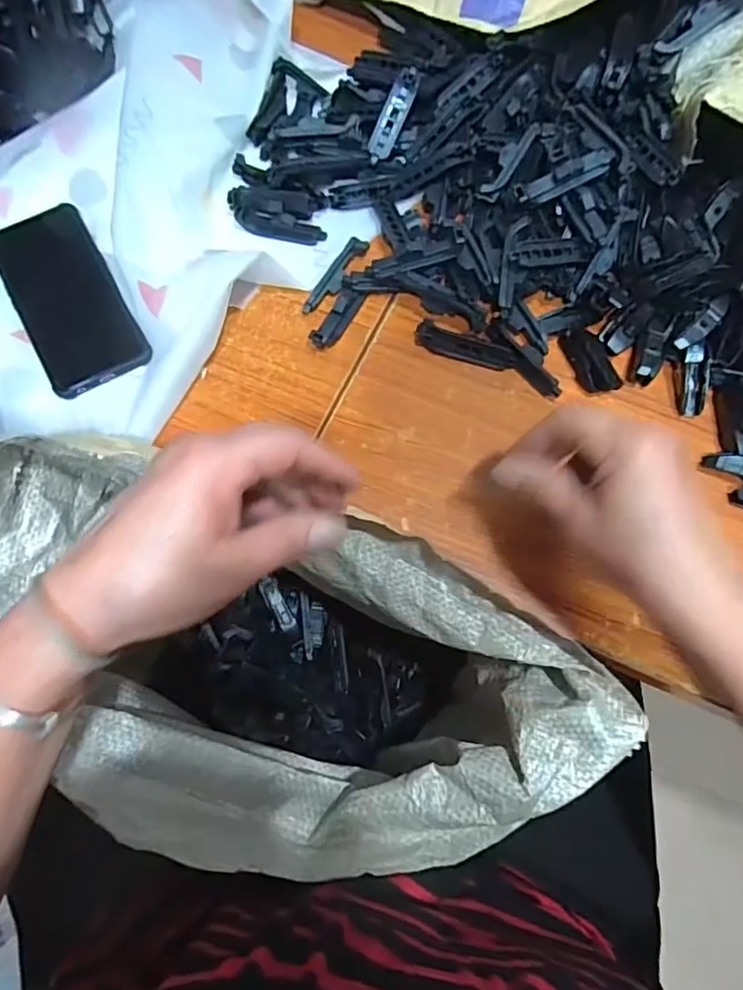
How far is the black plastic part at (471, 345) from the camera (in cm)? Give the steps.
Edge pixels: (415, 332), (515, 362)
True size: about 7.8 cm
Size in pixels = sqrt((515 - 415)^2 + (362 - 332)^2) = 104 px
Focal length: about 560 px
Distance = focal length * true size / size in pixels = 560 * 7.8 / 104 = 42.0 cm
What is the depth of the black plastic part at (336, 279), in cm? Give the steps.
Edge pixels: (362, 240), (308, 313)
True size: about 7.2 cm
Size in pixels = sqrt((362 - 308)^2 + (313 - 240)^2) = 91 px
Distance = focal length * true size / size in pixels = 560 * 7.2 / 91 = 44.3 cm
